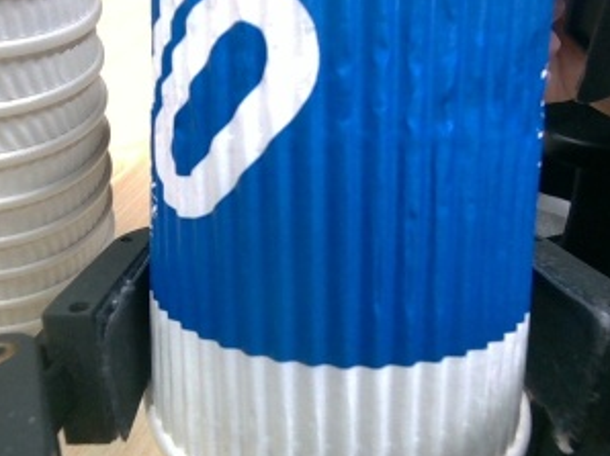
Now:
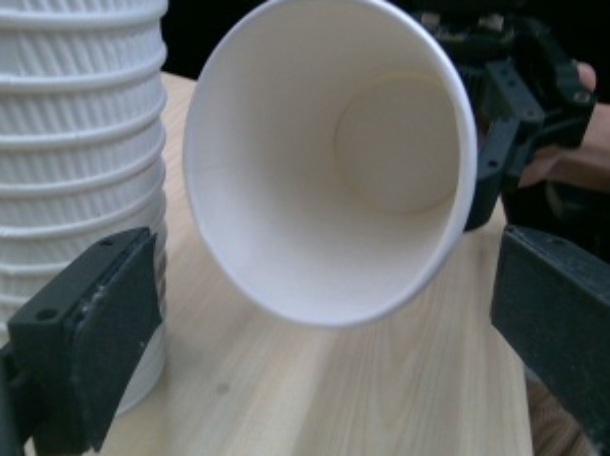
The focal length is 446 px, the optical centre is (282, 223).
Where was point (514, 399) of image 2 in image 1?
hidden
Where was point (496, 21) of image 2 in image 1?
out of view
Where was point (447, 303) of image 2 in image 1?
hidden
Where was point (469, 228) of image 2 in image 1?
moved
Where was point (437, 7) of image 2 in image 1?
out of view
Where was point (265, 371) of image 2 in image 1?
hidden
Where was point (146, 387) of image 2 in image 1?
hidden
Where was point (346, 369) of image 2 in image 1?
hidden
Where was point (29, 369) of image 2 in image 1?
on the gripper
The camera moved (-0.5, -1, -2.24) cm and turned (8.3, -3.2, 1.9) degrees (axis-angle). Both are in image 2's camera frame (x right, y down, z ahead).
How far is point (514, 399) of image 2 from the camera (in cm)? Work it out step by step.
Match in image 1: hidden, so can't triangulate
Depth ≈ 24.1 cm
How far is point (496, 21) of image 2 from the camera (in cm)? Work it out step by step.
Match in image 1: out of view, so can't triangulate
Depth ≈ 19.4 cm
